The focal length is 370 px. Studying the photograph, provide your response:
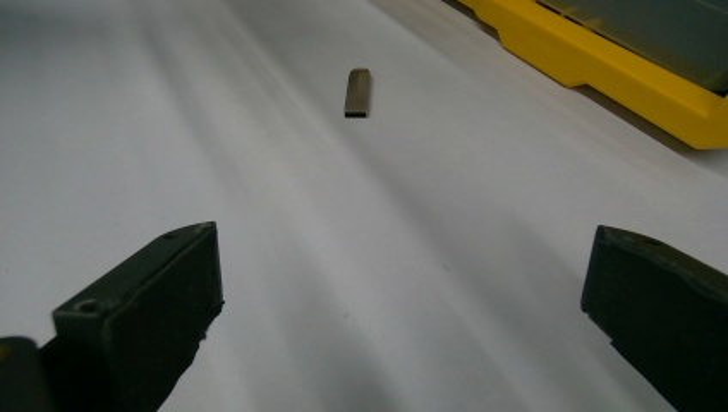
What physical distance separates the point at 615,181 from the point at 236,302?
172 mm

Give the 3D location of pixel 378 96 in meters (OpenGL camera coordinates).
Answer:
(0.008, 0.061, -0.210)

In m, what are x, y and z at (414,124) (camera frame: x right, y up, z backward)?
(0.027, 0.043, -0.196)

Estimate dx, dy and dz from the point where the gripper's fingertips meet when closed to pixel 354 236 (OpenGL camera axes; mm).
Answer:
(-13, -6, -48)

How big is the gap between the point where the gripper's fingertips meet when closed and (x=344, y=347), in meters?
0.053

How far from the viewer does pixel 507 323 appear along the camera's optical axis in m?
0.136

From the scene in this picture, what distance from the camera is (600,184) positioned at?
0.546 feet

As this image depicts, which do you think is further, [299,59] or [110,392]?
[299,59]

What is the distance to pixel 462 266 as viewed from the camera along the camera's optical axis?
149 millimetres

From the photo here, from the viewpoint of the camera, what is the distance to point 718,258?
14.3 cm

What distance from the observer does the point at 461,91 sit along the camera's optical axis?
20.8 centimetres

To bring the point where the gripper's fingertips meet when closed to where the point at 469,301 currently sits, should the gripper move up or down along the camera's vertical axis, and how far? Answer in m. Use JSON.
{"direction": "down", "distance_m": 0.030}

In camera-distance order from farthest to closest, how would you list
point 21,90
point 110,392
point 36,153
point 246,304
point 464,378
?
point 21,90, point 36,153, point 246,304, point 464,378, point 110,392

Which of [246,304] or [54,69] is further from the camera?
[54,69]

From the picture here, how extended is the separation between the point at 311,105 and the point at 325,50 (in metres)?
0.052

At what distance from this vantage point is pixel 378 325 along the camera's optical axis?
0.455ft

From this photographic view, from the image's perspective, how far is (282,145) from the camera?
194 millimetres

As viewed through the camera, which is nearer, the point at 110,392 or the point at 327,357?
the point at 110,392

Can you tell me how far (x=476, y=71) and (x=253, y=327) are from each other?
18.1cm

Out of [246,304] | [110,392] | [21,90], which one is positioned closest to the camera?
[110,392]

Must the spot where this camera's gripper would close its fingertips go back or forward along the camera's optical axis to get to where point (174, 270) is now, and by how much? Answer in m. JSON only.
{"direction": "back", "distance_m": 0.042}

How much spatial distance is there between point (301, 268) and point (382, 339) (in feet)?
0.142

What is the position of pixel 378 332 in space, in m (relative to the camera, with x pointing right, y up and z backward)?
(0.006, -0.047, -0.137)

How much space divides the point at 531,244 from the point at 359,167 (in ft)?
0.276

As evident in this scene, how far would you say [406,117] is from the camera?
0.654 ft

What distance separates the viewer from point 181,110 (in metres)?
0.216

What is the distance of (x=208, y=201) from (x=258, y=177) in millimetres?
26
